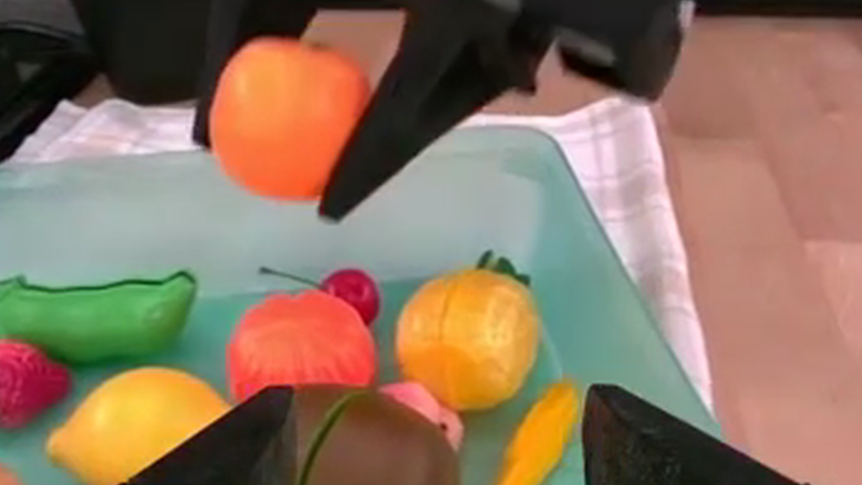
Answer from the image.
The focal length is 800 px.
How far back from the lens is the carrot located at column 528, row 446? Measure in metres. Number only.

0.257

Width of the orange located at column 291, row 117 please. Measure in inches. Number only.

1.7

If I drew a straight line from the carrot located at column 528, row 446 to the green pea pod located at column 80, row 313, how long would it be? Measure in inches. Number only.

6.7

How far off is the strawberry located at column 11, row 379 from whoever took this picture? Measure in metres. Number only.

0.277

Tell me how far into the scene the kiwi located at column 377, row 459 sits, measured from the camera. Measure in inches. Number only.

8.6

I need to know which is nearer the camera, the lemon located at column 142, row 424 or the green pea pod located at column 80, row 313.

lemon

